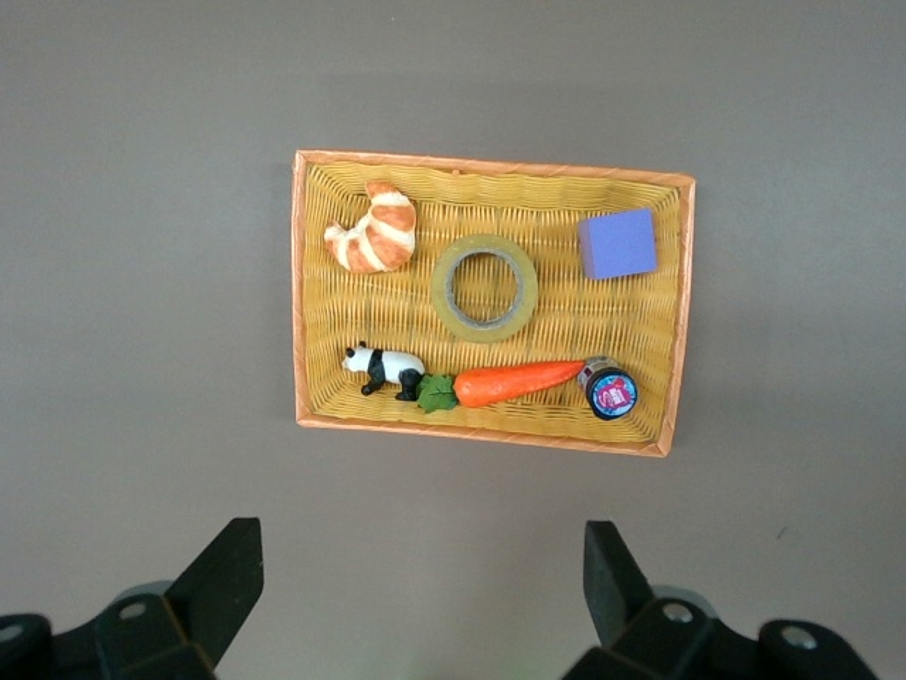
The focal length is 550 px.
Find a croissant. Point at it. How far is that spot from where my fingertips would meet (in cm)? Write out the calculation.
Where the fingertips would meet: at (423, 553), depth ≈ 16.4 cm
Croissant: at (378, 244), depth ≈ 56.1 cm
Forward = object depth − fingertip depth = 56.1 − 16.4 = 39.7 cm
Right of the fingertips ≈ -7.0 cm
Down from the fingertips ≈ -16.6 cm
Total distance = √(forward² + right² + down²) = √(39.7² + (-7.0)² + (-16.6)²) = 43.6 cm
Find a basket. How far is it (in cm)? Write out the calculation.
Location: (627, 319)
Edges: (293, 290), (687, 315)
Span in the image = √((687 − 293)² + (315 − 290)²) = 395 px
True span ≈ 39.7 cm
Distance = focal length × true span ÷ span in the image = 550 × 39.7 ÷ 395 = 55.3 cm
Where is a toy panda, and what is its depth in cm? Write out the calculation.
Location: (385, 367)
Edges: (342, 363), (418, 382)
Span in the image = √((418 − 342)² + (382 − 363)²) = 78 px
True span ≈ 8.6 cm
Distance = focal length × true span ÷ span in the image = 550 × 8.6 ÷ 78 = 60.6 cm
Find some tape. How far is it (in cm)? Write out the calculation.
Location: (499, 329)
Edges: (484, 234), (484, 342)
Span in the image = 342 − 234 = 108 px
True span ≈ 11.0 cm
Distance = focal length × true span ÷ span in the image = 550 × 11.0 ÷ 108 = 56.0 cm
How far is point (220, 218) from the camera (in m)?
0.62
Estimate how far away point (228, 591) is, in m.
0.13
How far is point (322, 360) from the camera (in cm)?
60.3
